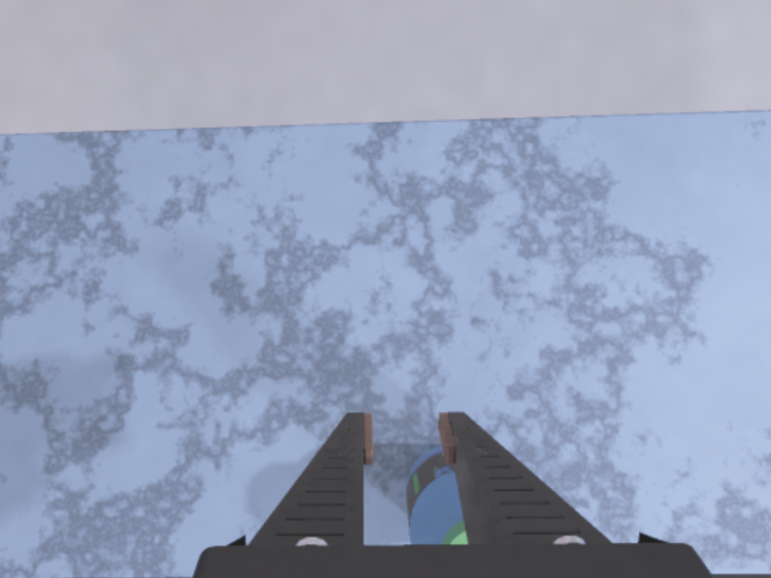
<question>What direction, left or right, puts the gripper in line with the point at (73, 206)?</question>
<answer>Left</answer>
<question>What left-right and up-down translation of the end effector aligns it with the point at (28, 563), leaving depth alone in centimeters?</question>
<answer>19.5cm left, 17.7cm down</answer>
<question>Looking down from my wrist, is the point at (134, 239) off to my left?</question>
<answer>Yes</answer>
